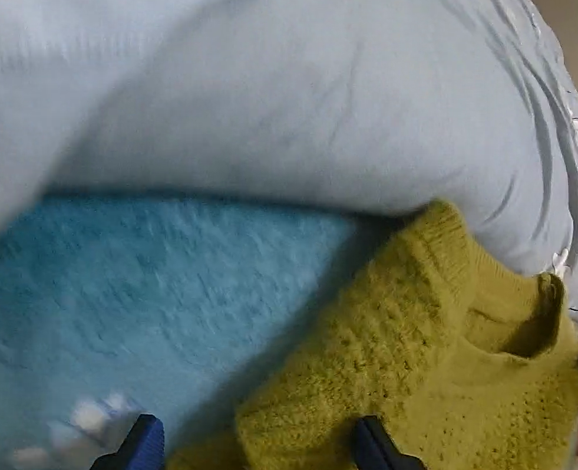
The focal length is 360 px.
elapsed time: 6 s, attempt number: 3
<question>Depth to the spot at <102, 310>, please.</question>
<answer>0.097 meters.</answer>
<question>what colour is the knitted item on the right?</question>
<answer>it's a mustard yellow.</answer>
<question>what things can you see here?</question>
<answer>a knit garment, pale puffy fabric, fuzzy blue fabric, dark gripper tips</answer>
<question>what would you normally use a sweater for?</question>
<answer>wearing to keep warm</answer>
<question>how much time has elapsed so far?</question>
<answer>6 seconds have elapsed.</answer>
